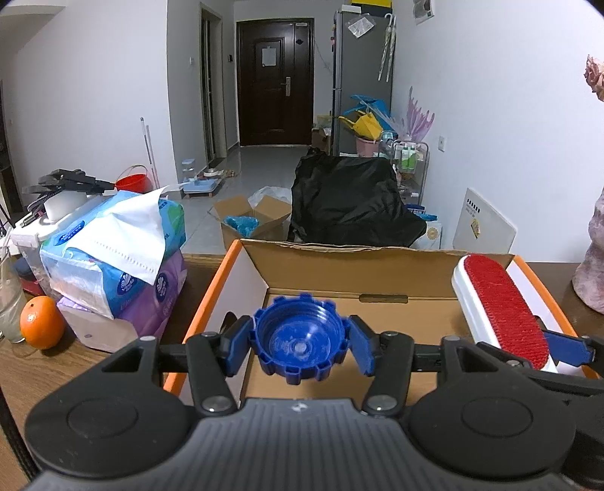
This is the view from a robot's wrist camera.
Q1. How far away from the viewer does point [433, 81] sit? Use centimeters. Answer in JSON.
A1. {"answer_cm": 138.1}

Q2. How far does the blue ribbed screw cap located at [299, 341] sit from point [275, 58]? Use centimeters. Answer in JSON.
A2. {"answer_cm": 436.5}

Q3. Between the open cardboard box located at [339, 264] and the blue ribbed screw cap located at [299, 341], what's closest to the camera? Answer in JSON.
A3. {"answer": "blue ribbed screw cap"}

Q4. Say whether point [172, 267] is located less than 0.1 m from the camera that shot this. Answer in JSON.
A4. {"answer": false}

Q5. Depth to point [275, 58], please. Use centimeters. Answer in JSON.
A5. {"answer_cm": 341.9}

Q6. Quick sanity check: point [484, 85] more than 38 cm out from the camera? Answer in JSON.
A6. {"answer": true}

